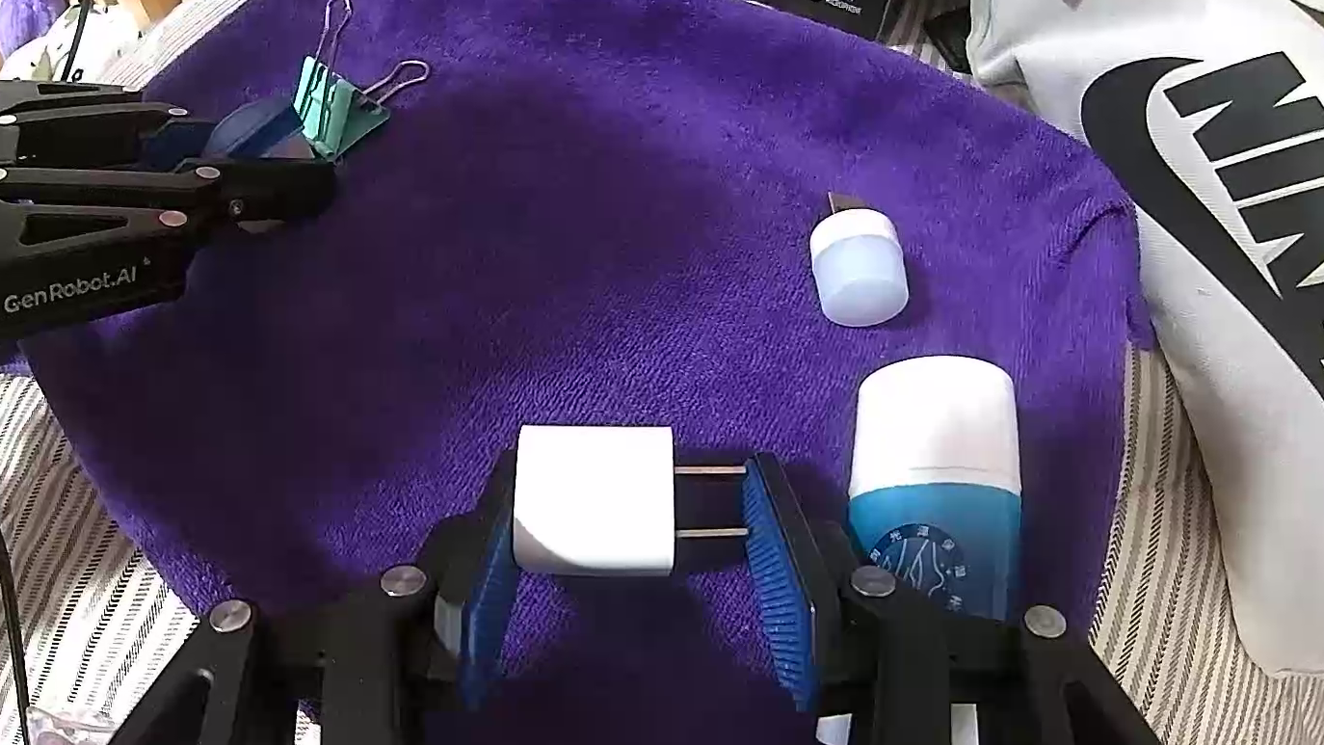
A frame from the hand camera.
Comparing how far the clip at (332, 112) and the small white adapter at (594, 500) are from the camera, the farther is the clip.
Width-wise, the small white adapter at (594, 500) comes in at 2.8 centimetres.
